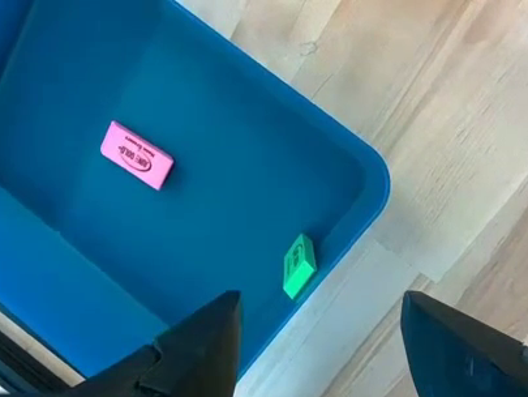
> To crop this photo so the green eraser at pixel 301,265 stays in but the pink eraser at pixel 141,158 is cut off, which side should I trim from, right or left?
left
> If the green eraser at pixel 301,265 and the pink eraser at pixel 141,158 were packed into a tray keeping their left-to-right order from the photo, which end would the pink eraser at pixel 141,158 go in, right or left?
left
